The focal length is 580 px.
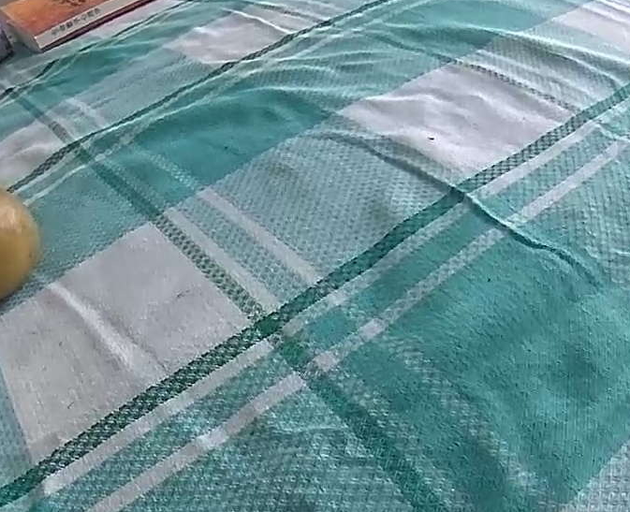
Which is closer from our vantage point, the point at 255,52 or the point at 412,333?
the point at 412,333

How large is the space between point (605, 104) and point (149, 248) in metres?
0.211

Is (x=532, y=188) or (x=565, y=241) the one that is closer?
(x=565, y=241)

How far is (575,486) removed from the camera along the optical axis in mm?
117

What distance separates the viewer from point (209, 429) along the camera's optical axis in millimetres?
143

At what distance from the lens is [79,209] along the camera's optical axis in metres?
0.237

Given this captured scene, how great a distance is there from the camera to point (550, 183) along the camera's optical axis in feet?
0.649

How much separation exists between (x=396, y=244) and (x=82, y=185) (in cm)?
14.9

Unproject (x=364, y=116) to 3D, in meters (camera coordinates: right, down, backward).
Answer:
(0.023, -0.061, -0.249)

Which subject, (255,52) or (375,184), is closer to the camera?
(375,184)

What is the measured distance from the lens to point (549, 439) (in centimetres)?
12.7

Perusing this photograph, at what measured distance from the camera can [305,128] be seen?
0.248 meters

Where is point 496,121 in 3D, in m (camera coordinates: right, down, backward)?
(0.078, -0.059, -0.232)

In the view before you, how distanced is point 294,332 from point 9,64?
17.55 inches

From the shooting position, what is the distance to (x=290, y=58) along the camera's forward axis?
0.309 meters

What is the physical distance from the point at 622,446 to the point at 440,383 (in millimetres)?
51

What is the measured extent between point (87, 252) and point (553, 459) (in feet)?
0.580

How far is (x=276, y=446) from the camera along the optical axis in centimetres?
13.6

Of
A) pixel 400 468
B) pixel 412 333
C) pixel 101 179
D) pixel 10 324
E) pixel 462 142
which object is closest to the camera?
pixel 400 468

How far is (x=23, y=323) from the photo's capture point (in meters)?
0.187

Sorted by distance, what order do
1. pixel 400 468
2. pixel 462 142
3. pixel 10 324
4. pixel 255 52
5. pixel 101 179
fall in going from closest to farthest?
pixel 400 468 → pixel 10 324 → pixel 462 142 → pixel 101 179 → pixel 255 52

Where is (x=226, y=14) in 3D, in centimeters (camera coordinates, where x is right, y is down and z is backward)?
(-5.4, -17.8, -39.1)

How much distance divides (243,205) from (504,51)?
17.2 cm
